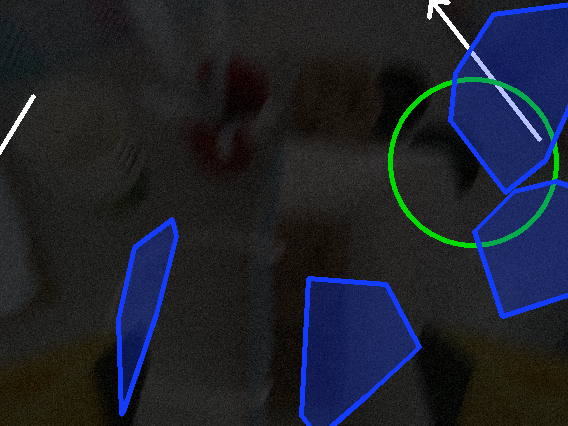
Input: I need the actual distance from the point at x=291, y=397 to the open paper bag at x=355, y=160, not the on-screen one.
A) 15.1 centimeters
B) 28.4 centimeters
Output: B
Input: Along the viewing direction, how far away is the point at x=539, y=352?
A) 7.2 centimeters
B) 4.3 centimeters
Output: A
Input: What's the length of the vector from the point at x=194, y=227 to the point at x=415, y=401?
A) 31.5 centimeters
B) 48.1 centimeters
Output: A
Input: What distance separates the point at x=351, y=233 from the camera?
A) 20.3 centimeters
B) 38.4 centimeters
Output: B
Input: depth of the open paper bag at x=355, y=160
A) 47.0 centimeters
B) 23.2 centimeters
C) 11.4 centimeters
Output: B
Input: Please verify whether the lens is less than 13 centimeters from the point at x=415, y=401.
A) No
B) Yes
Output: A
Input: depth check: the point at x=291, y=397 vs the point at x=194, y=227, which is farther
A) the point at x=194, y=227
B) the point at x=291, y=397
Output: A
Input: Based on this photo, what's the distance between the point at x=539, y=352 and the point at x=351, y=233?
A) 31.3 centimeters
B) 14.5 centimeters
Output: A
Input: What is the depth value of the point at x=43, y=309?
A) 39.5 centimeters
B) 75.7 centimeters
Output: A
